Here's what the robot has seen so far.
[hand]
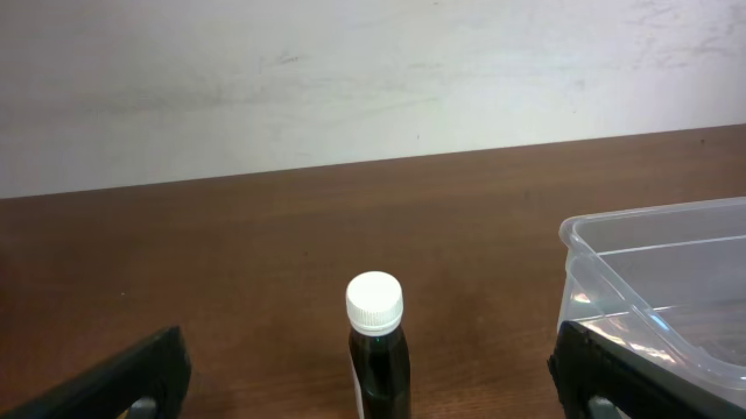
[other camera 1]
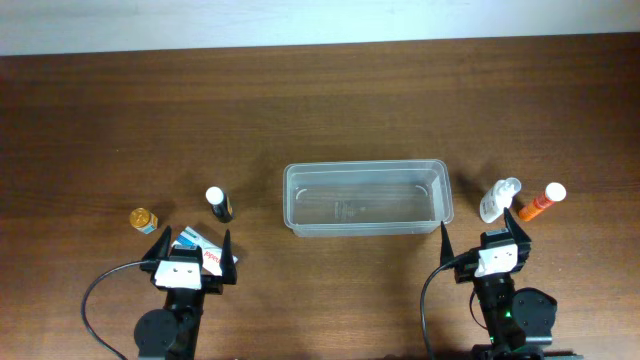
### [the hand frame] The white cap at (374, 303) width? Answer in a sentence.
It's about 2.9 centimetres across.

